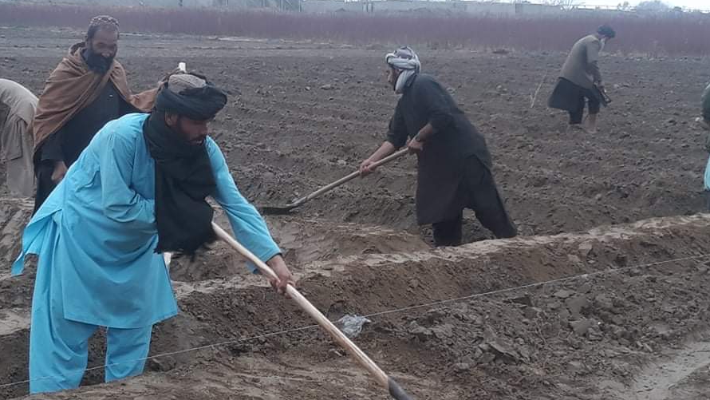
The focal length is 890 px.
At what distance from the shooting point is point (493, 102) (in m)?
12.9

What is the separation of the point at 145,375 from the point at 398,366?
116 cm

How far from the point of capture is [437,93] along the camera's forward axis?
576 centimetres

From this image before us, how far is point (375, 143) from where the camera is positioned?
32.5 ft

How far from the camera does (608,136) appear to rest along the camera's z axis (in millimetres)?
10400

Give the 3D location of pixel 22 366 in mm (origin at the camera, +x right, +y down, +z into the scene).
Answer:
(-1557, 777, 4173)

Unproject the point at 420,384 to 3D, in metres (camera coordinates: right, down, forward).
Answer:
(0.29, 0.82, 3.95)

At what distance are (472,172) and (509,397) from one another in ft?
7.54

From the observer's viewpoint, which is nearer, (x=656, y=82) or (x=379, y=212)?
(x=379, y=212)

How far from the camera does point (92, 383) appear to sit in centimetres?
410

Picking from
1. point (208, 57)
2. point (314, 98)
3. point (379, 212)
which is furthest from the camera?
point (208, 57)

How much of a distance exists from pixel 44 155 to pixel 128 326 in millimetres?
1725

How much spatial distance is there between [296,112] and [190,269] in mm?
6075

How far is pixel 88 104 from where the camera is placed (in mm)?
4960

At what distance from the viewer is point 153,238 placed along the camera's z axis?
11.8 feet

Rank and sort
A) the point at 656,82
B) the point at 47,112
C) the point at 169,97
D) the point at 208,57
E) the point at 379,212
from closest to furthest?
the point at 169,97 < the point at 47,112 < the point at 379,212 < the point at 656,82 < the point at 208,57

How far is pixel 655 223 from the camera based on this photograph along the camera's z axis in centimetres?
620

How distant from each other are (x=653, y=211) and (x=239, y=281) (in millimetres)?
4247

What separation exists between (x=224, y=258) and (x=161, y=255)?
2.63m

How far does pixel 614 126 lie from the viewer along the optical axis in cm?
1093

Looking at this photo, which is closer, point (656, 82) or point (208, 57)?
point (656, 82)

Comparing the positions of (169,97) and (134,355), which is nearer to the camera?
(169,97)

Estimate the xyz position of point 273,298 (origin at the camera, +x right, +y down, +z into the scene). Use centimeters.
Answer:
(-42, 51, 462)
